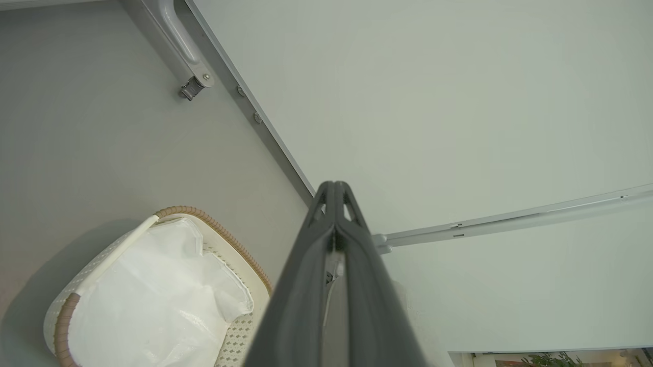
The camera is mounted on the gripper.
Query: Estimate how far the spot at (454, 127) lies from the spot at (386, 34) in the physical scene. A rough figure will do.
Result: Approx. 282 mm.
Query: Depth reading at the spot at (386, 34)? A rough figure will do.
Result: Approx. 540 mm.
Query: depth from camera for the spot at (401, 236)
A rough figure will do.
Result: Approx. 914 mm.
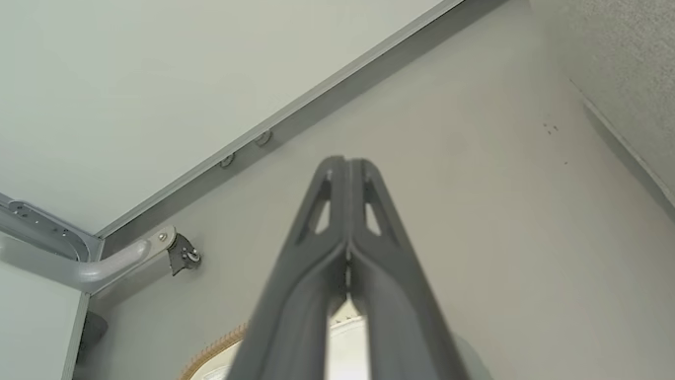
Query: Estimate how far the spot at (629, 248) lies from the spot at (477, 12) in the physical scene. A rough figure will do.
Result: Approx. 450 mm.
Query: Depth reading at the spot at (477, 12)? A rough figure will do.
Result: Approx. 765 mm.
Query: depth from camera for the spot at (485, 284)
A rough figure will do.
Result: Approx. 547 mm.
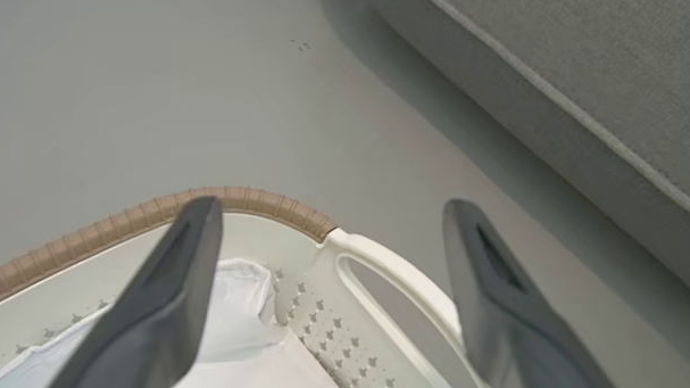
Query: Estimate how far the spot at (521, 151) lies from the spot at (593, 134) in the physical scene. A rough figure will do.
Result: Approx. 133 mm.
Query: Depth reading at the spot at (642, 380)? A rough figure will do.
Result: Approx. 421 mm.
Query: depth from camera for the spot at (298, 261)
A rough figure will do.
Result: Approx. 261 mm.
